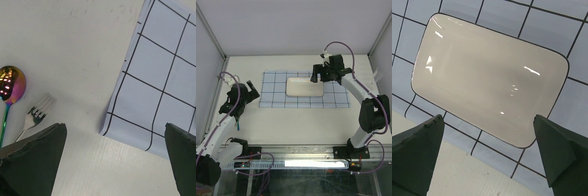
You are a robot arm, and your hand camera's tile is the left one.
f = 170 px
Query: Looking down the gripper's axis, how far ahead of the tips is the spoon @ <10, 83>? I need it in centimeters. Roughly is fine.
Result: Something like 9cm.
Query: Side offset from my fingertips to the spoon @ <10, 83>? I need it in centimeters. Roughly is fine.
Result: 14cm to the left or so.
